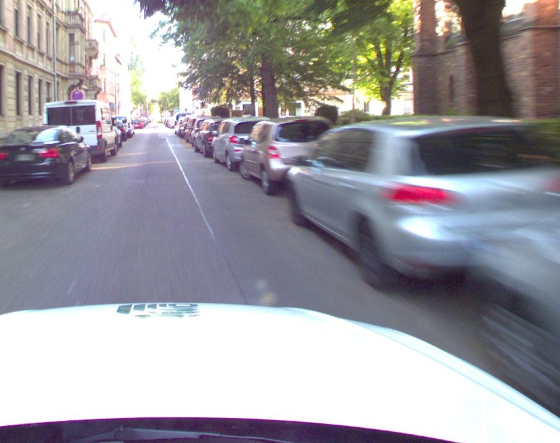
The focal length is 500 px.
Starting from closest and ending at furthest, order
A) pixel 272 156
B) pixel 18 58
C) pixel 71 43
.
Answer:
pixel 272 156
pixel 18 58
pixel 71 43

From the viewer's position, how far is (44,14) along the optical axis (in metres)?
24.4

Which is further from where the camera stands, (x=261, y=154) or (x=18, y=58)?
(x=18, y=58)

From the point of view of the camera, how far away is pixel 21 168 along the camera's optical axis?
9.89 metres

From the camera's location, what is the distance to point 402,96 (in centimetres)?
5292

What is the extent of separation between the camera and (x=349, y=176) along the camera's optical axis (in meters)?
5.31

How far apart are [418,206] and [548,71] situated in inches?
947

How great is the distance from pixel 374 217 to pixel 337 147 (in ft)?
4.24

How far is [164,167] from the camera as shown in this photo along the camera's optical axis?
1469 cm

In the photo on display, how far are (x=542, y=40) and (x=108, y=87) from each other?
5058 centimetres

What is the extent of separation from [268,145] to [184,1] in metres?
6.11

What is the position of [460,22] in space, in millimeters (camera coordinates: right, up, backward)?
(3789, 4278, -11458)

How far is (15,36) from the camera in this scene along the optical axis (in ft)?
62.3

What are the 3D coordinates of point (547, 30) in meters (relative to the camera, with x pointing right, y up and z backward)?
(11.57, 8.58, -24.73)

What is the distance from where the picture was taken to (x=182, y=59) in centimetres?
3733

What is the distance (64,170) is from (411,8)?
40.7 meters

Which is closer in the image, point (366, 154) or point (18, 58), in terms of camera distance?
point (366, 154)

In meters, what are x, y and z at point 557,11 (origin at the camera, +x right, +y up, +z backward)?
(12.01, 9.42, -24.67)

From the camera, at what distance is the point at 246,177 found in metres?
12.5

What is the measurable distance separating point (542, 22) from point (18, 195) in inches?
949

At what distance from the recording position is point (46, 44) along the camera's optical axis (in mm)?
25192

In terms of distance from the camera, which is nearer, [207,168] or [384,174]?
[384,174]

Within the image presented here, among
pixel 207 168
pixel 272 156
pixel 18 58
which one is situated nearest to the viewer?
pixel 272 156
